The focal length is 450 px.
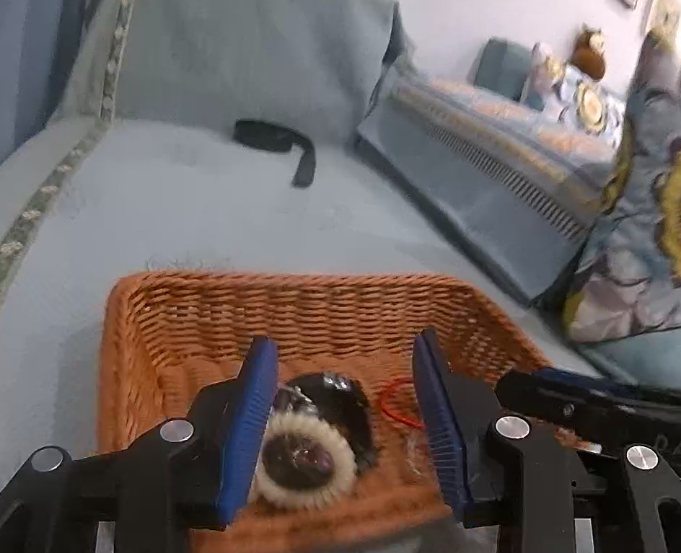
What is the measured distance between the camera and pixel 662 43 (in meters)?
0.36

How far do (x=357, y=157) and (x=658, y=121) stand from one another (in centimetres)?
73.4

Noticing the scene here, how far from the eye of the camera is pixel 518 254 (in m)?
0.59

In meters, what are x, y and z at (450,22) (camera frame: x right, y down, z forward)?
(0.351, -0.798, 1.210)

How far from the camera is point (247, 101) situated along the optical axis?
973mm

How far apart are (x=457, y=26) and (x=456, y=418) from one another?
1.45 meters

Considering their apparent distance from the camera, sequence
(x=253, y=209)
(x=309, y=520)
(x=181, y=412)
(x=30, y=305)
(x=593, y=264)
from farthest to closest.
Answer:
(x=253, y=209), (x=593, y=264), (x=30, y=305), (x=181, y=412), (x=309, y=520)

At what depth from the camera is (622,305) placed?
43.0cm

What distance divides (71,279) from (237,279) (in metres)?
0.17

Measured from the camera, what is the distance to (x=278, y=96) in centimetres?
99.3

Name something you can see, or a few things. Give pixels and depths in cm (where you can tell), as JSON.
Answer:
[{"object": "red cord", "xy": [396, 404]}, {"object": "orange wicker basket", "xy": [174, 329], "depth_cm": 28.9}, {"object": "black strap", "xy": [276, 142], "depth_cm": 92.3}, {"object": "flowered pillow", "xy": [673, 226], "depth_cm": 39.1}]

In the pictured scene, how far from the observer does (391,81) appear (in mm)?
1054

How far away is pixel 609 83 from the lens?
1.52 meters

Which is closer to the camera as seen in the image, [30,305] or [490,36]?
[30,305]

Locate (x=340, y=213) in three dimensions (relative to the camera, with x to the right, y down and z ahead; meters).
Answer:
(-0.001, -0.091, 0.644)

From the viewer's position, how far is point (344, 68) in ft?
3.37

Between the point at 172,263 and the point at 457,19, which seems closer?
the point at 172,263

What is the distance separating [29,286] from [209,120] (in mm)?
743
